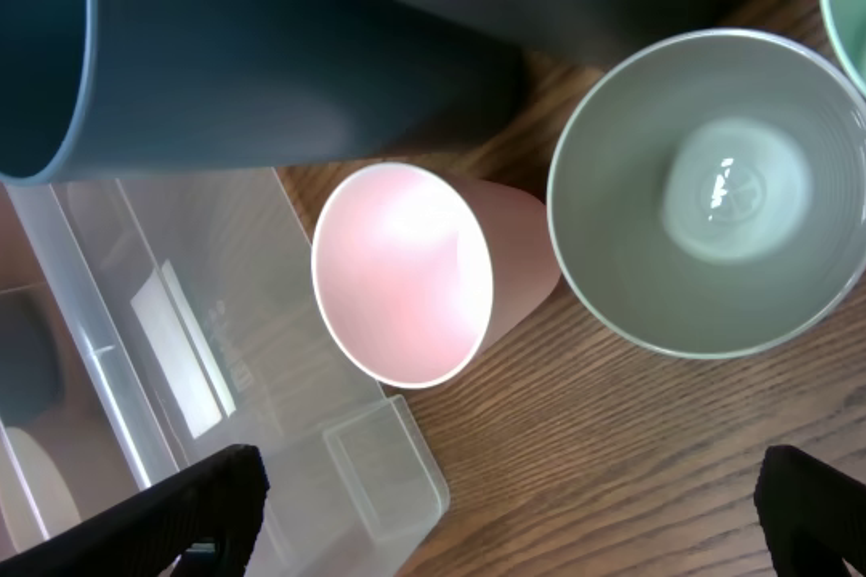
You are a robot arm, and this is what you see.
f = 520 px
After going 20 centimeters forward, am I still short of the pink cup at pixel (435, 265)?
no
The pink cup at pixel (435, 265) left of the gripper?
yes
